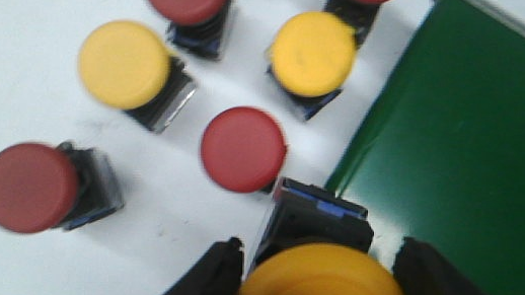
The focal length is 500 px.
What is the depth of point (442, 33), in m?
0.235
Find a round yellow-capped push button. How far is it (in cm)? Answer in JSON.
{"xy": [124, 58], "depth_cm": 21.7}
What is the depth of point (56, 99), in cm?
28.6
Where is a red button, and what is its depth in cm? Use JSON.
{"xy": [36, 178], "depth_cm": 21.0}
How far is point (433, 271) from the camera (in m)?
0.104
